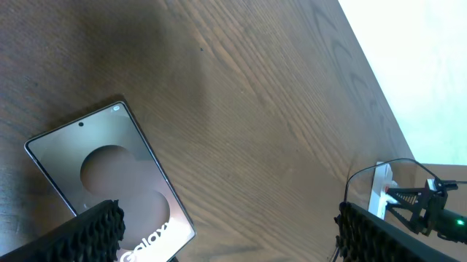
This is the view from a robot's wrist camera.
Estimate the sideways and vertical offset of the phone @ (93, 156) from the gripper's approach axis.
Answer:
left 11.8 cm, down 3.3 cm
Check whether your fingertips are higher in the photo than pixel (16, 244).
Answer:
yes
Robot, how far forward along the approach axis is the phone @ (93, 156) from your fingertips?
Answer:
approximately 9.6 cm
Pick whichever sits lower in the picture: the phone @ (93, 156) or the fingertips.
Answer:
the fingertips
